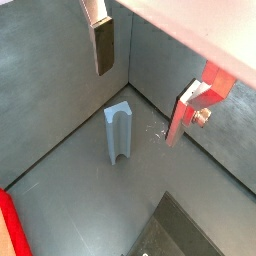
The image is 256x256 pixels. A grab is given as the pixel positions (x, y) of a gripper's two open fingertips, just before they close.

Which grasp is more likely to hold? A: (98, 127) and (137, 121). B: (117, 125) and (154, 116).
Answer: A

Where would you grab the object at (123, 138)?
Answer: [[98, 149], [135, 109]]

